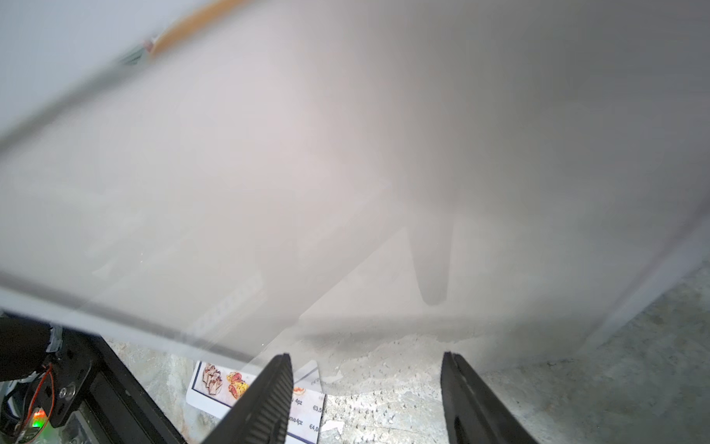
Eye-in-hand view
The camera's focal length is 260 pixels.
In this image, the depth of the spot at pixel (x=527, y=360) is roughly 15.3 centimetres.
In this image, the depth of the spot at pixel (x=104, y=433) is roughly 26.1 centimetres.
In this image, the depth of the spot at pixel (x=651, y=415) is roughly 14.1 centimetres.
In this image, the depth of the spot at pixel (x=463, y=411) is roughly 7.6 centimetres.
